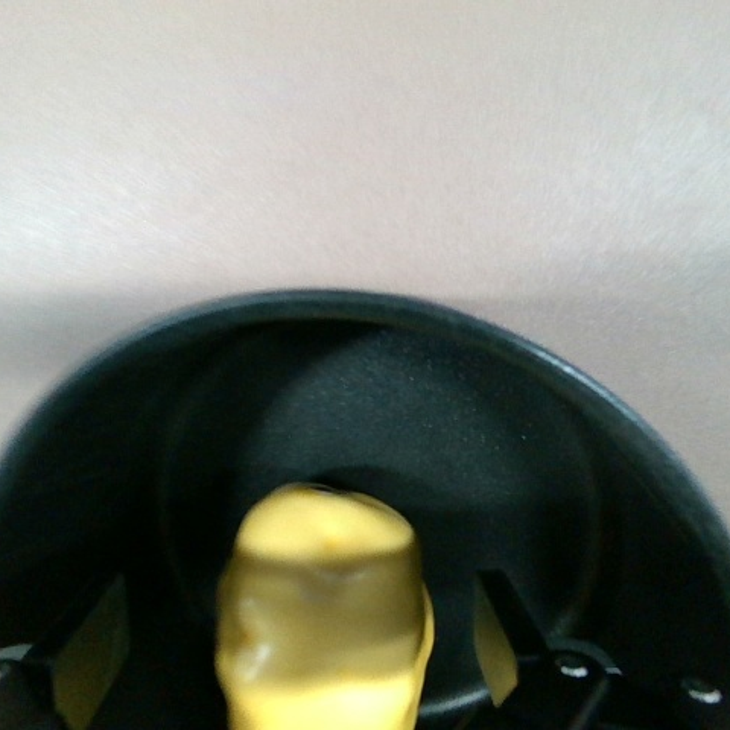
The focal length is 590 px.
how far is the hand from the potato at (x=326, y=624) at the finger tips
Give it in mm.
approx. 17 mm
